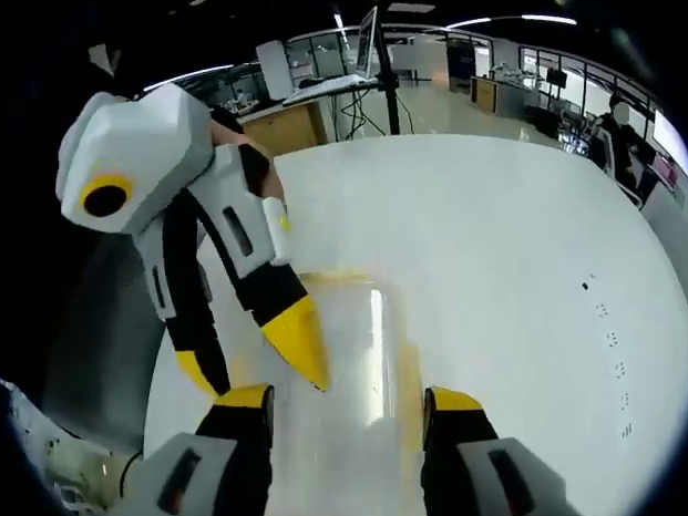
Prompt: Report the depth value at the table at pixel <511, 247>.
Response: 0.245 m

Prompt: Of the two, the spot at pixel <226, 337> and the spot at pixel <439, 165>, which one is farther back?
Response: the spot at pixel <439, 165>

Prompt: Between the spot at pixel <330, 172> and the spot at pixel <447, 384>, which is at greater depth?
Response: the spot at pixel <330, 172>

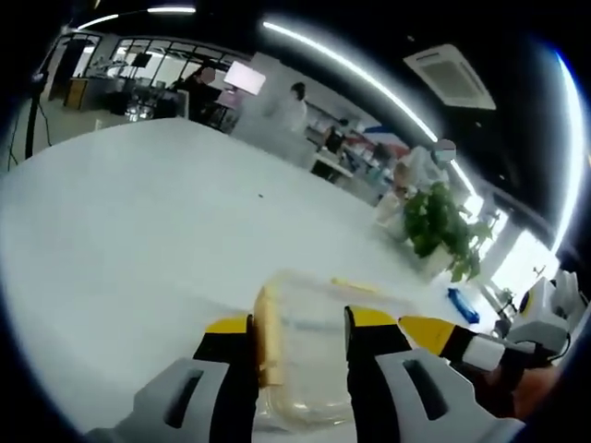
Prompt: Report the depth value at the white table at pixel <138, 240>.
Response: 0.154 m

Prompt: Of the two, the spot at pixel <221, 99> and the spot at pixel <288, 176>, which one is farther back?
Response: the spot at pixel <221, 99>

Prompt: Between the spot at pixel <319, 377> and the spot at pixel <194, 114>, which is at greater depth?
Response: the spot at pixel <194, 114>

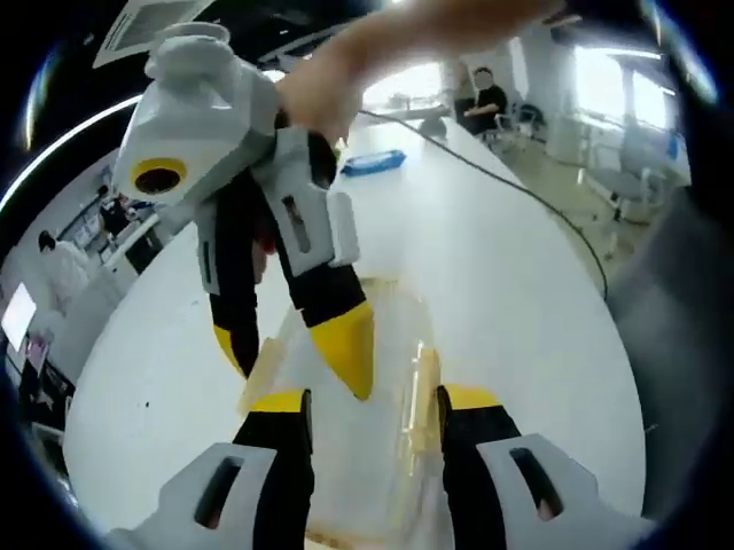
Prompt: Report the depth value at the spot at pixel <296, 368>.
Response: 0.221 m

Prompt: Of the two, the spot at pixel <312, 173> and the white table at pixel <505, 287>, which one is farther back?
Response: the white table at pixel <505, 287>

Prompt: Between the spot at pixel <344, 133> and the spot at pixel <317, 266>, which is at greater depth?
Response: the spot at pixel <344, 133>

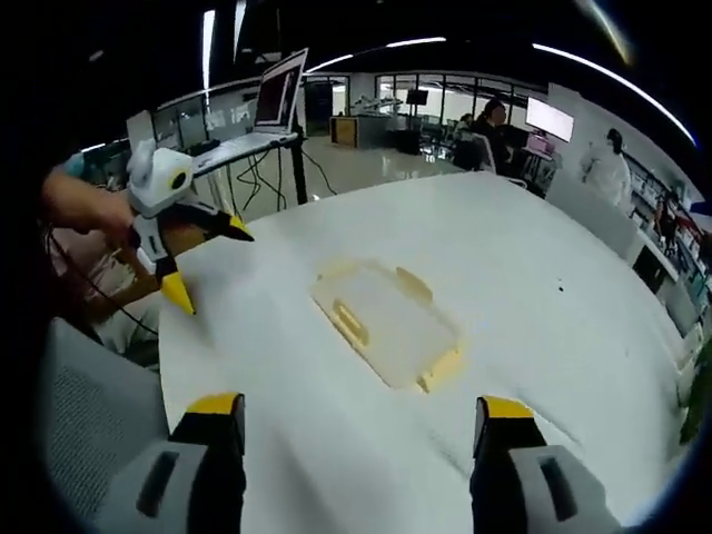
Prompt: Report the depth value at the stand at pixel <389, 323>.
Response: 0.266 m

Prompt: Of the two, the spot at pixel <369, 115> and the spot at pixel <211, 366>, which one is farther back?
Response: the spot at pixel <369, 115>

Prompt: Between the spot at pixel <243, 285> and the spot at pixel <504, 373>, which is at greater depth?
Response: the spot at pixel <243, 285>

